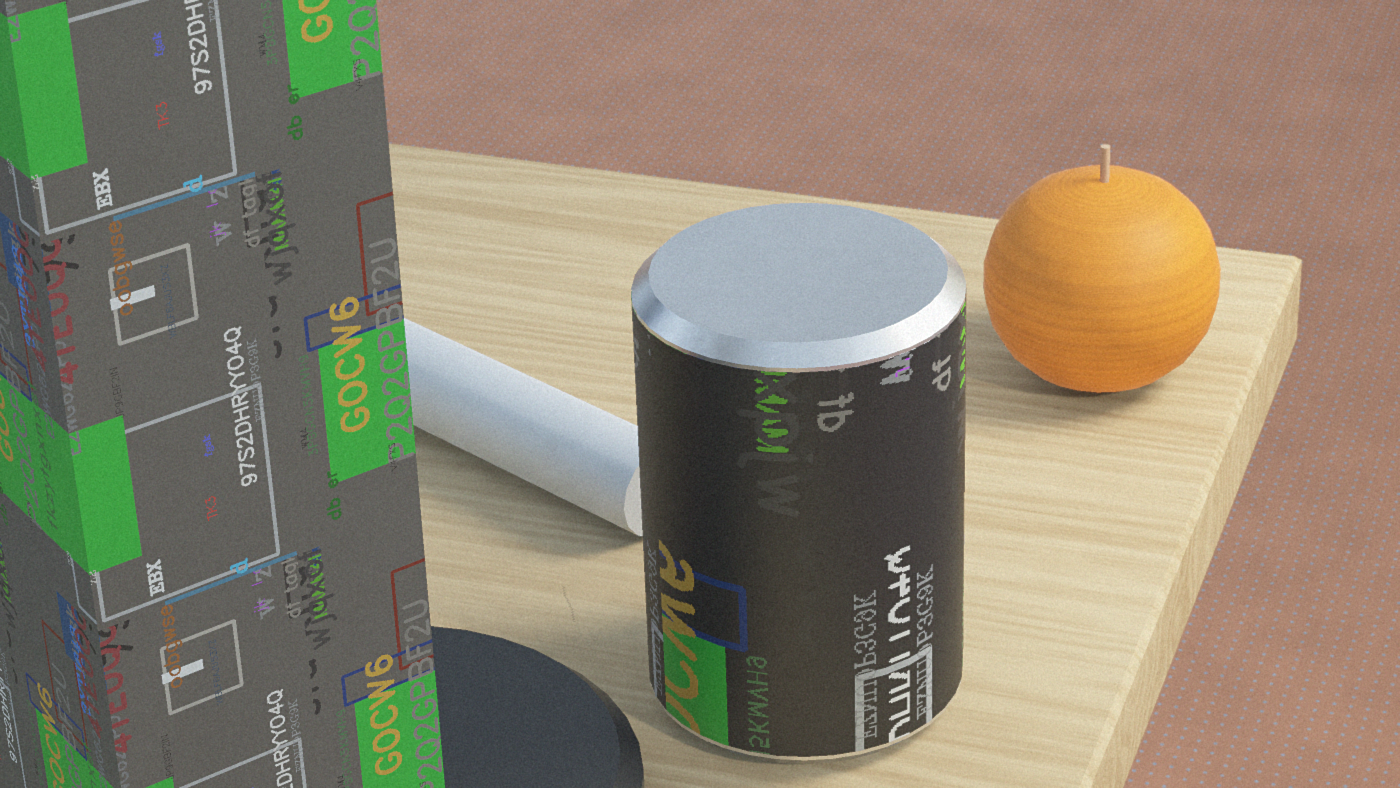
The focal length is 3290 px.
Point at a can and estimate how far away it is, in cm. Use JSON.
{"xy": [802, 479], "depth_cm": 70.9}
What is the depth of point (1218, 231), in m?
2.292
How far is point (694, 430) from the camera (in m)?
0.713
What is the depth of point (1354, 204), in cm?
232.2
